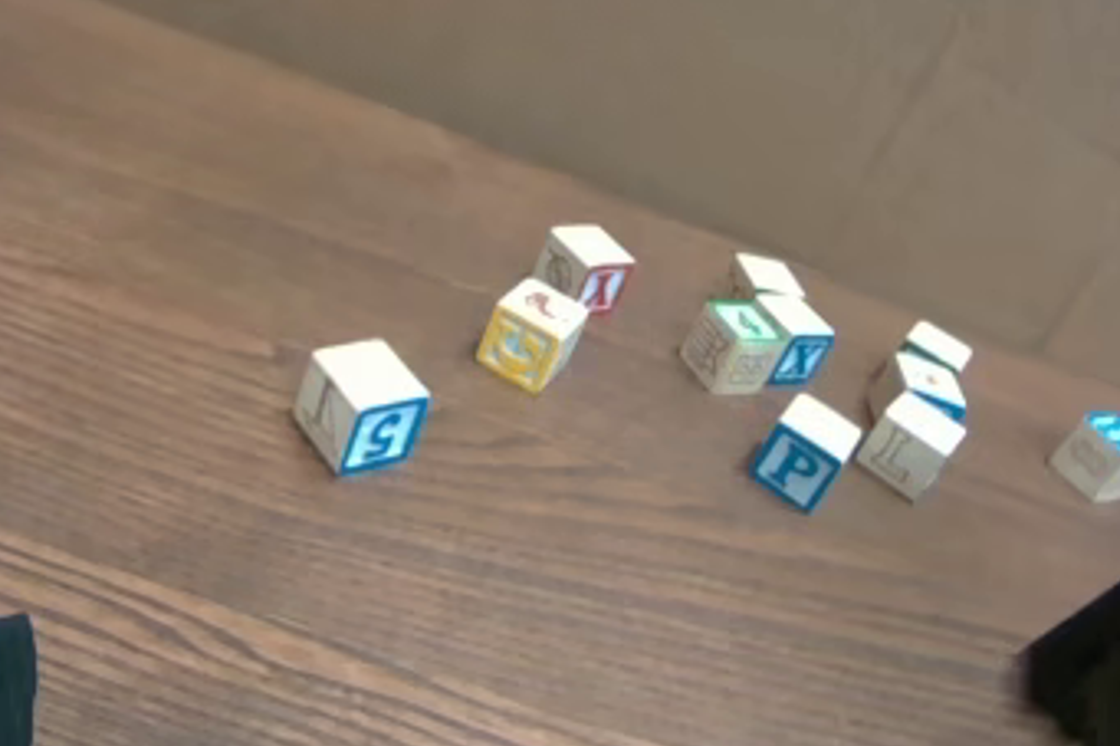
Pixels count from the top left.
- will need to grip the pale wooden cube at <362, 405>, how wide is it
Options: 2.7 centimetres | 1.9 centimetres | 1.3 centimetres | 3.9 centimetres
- 3.9 centimetres
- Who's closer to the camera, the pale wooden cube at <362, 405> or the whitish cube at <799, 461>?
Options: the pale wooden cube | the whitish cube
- the pale wooden cube
